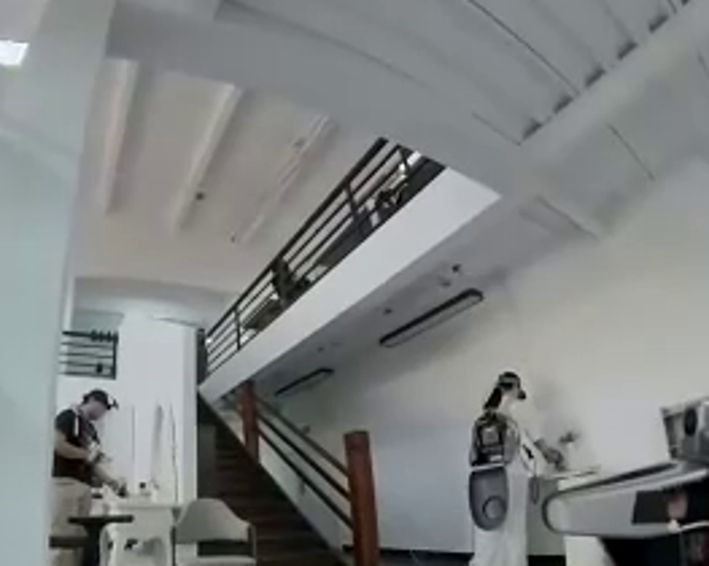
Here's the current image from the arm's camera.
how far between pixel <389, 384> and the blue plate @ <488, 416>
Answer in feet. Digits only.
Blue plate not visible.

How far from pixel <551, 405> is pixel <130, 14> in feet? Digits only.
12.3

Which lies at a shorter distance from the camera: the hall @ <508, 478> or pixel <405, 41>?
pixel <405, 41>

